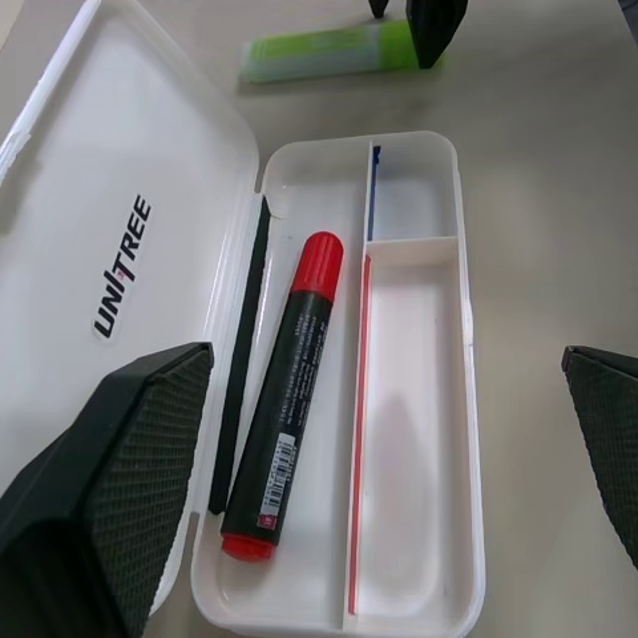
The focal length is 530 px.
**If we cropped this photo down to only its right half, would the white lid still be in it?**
No

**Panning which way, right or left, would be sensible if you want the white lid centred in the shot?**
Left

